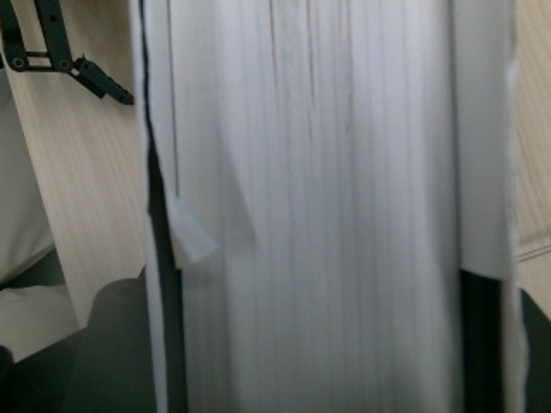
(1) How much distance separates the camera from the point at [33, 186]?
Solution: 35.2 centimetres
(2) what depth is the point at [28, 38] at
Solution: 24.4 centimetres
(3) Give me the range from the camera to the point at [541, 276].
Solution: 25.7 centimetres
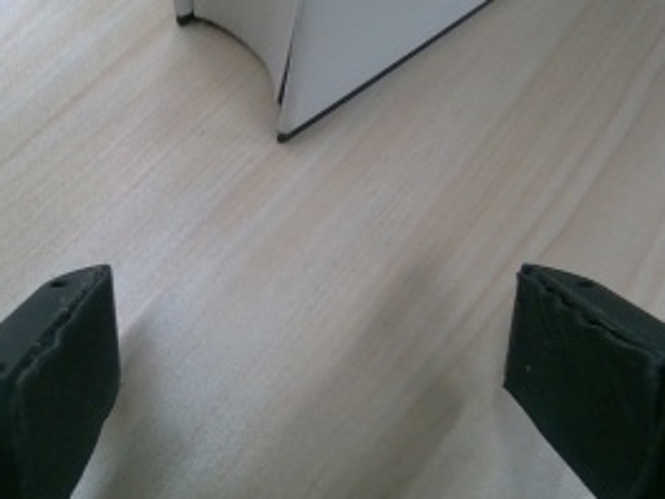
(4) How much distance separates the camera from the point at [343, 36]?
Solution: 13.0 centimetres
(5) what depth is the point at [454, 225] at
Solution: 13.6 centimetres
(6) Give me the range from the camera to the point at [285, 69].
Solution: 12.9 centimetres
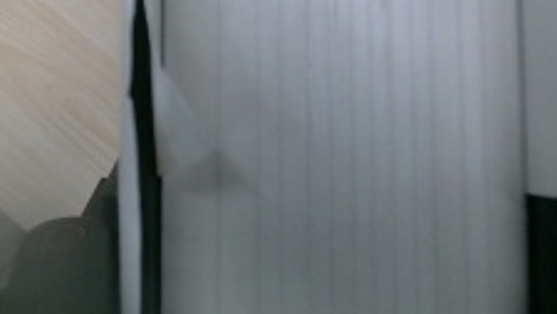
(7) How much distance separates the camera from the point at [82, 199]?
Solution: 29.6 centimetres
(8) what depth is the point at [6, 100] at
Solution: 29.0 centimetres
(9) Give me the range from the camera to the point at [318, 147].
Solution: 6.9 centimetres
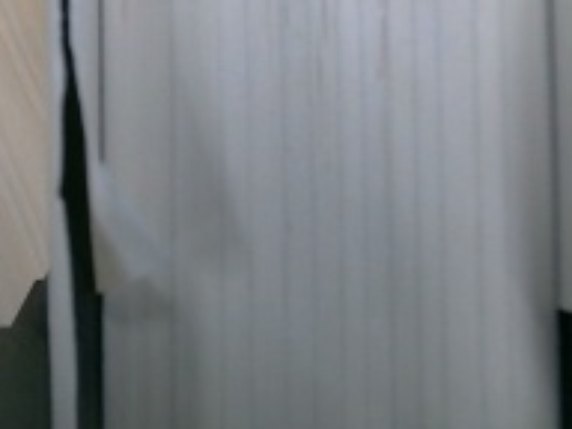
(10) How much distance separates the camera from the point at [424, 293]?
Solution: 6.9 centimetres
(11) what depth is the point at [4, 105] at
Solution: 26.1 centimetres
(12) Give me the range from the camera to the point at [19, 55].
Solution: 26.1 centimetres
